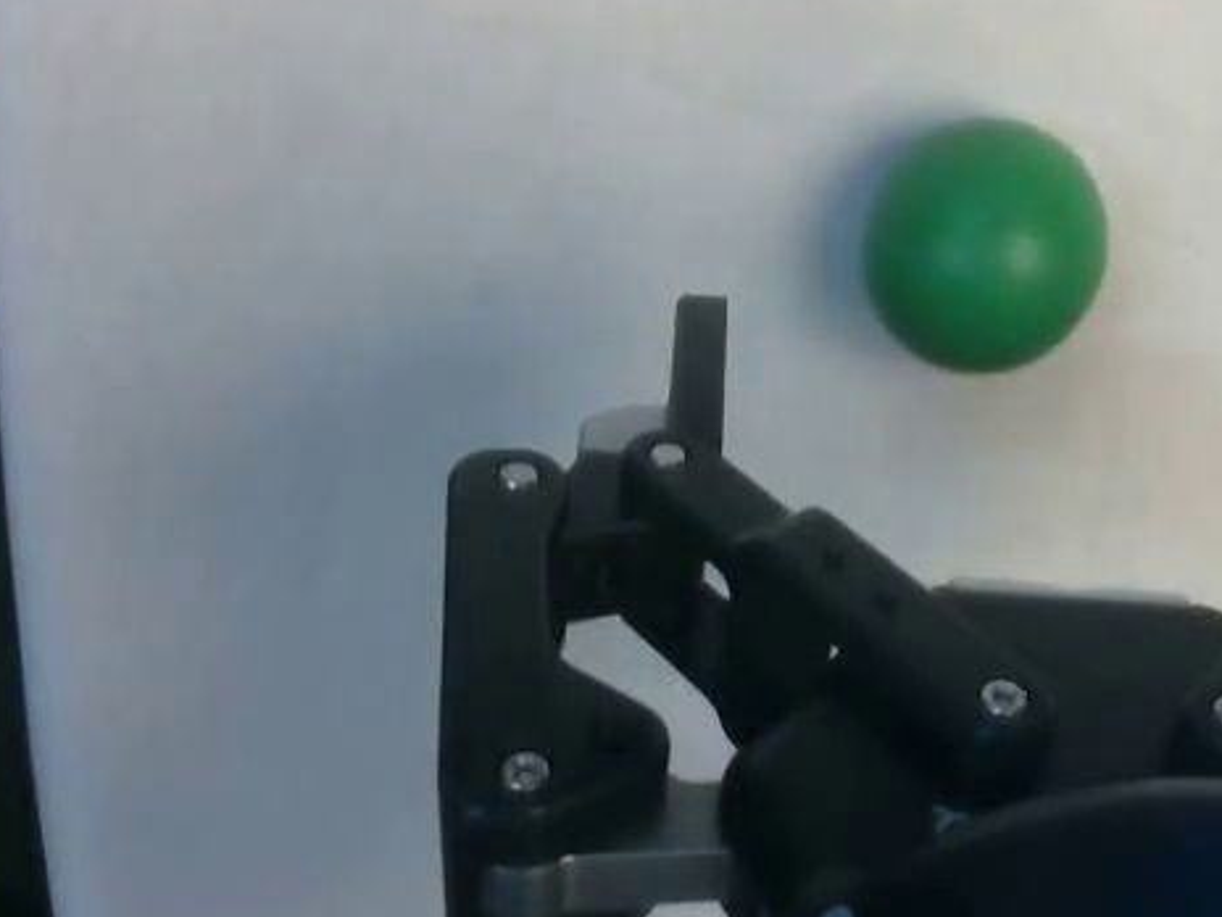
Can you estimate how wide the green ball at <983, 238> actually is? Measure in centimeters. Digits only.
4.2
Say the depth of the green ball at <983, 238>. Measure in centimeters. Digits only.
26.6
